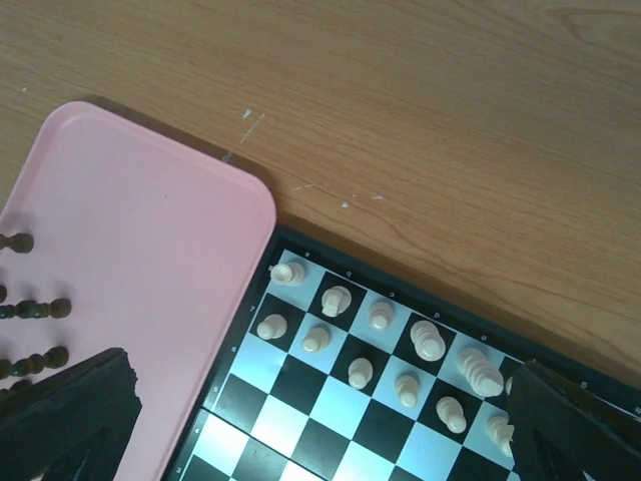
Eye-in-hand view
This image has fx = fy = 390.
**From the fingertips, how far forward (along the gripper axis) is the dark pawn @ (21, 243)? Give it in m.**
The forward distance from the fingertips along the approach axis to the dark pawn @ (21, 243) is 0.213 m.

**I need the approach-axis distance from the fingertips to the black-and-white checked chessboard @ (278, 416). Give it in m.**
Along where the gripper points, the separation between its tips and the black-and-white checked chessboard @ (278, 416) is 0.118 m.

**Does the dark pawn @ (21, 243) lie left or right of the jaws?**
To line up with the dark pawn @ (21, 243), the gripper must shift left.

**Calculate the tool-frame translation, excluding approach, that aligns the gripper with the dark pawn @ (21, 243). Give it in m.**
To center the dark pawn @ (21, 243) on the tool axis, the gripper moves 0.253 m left and 0.070 m down.

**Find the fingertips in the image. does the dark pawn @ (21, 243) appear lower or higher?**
The dark pawn @ (21, 243) is higher in the image.

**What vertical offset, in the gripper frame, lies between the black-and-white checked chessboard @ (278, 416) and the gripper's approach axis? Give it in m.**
In the wrist view, the vertical jog that puts the tool tip in line with the black-and-white checked chessboard @ (278, 416) is 0.154 m down.

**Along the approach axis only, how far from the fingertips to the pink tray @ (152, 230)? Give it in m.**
Along the gripper's pointing direction, the pink tray @ (152, 230) lies ahead of the fingertips by 0.209 m.

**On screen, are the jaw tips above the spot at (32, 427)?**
Yes.

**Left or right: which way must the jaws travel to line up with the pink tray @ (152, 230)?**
To bring the tool in line with the pink tray @ (152, 230), nudge it left.

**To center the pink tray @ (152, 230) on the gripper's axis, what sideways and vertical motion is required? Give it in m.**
The in-plane displacement from the gripper axis to the pink tray @ (152, 230) amounts to 0.138 m left and 0.056 m down.

